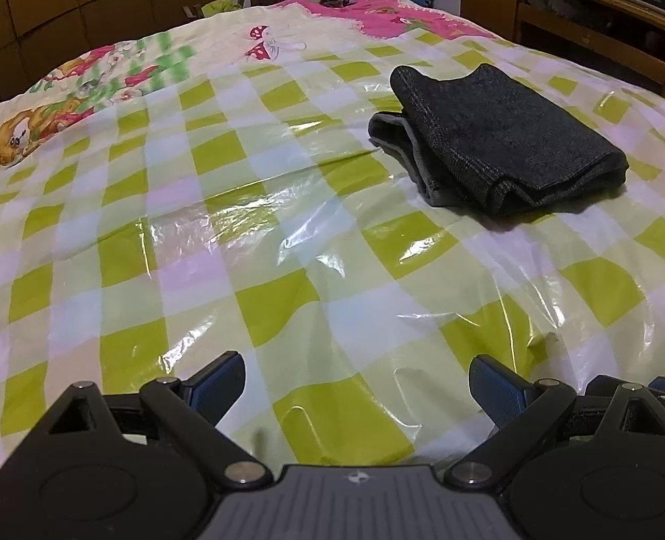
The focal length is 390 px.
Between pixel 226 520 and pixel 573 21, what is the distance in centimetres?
136.5

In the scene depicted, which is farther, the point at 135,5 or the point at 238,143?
the point at 135,5

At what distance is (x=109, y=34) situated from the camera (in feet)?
5.065

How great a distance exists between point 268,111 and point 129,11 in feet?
6.182

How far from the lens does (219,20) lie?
33.52 inches

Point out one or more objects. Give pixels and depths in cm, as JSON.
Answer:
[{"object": "checked plastic sheet", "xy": [261, 240], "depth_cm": 30.3}, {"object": "pants", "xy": [497, 142], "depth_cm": 32.8}, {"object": "wooden cabinet", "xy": [613, 28], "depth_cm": 76.4}]

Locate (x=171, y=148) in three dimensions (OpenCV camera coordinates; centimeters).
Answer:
(-19.2, -14.2, 41.2)

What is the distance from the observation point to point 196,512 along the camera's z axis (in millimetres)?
49

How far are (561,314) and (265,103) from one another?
42.7cm

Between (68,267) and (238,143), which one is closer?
(68,267)

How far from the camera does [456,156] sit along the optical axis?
28.0 cm

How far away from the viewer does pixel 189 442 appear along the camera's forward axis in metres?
0.069

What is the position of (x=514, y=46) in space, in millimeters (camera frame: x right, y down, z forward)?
(367, -464, 632)

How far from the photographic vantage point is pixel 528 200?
0.892 feet

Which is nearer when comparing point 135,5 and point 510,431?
point 510,431

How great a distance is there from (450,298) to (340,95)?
0.341 metres

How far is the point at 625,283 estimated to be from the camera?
0.721ft

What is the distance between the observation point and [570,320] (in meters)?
0.208
